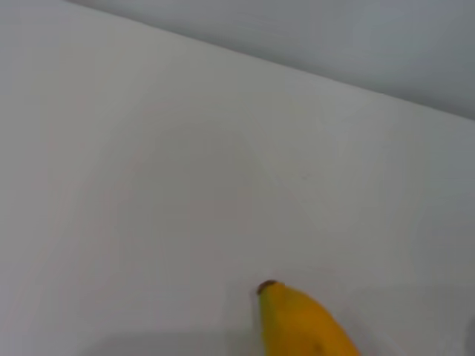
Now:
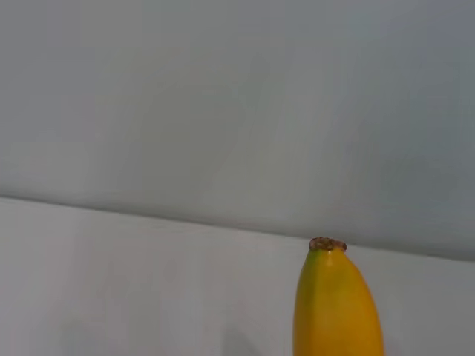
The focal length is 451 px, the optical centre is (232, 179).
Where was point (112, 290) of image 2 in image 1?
[206, 109]
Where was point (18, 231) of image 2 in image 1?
[109, 40]
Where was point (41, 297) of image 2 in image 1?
[133, 100]
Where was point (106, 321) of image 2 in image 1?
[200, 134]
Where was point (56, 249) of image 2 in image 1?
[148, 63]
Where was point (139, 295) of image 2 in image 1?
[233, 118]
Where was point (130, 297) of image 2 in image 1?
[225, 119]
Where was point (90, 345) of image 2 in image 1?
[184, 150]
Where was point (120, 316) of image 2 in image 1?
[214, 132]
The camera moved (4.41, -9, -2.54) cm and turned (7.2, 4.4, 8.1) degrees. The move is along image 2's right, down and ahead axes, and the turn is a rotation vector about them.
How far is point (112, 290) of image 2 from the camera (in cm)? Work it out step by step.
Match in image 1: (206, 109)
Lens distortion: small
Corrected for the turn = (206, 109) rotated by (-7.2, -4.4, -8.1) degrees = (166, 173)
Shift in y = 173 - 290 = -117 px
Pixels from centre = 173 - 179 = -6 px
Depth = (focal length * move down - pixels from centre * move ahead) / shift = (451 * (-9) - (-6) * (-2.54)) / (-117) = (-4059 - 15.24) / (-117) = -4074.24 / (-117) = 34.8 cm
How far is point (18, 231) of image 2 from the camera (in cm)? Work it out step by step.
Match in image 1: (109, 40)
Lens distortion: small
Corrected for the turn = (109, 40) rotated by (-7.2, -4.4, -8.1) degrees = (60, 118)
Shift in y = 118 - 231 = -113 px
Pixels from centre = 118 - 179 = -61 px
Depth = (focal length * move down - pixels from centre * move ahead) / shift = (451 * (-9) - (-61) * (-2.54)) / (-113) = (-4059 - 154.94) / (-113) = -4213.94 / (-113) = 37.3 cm
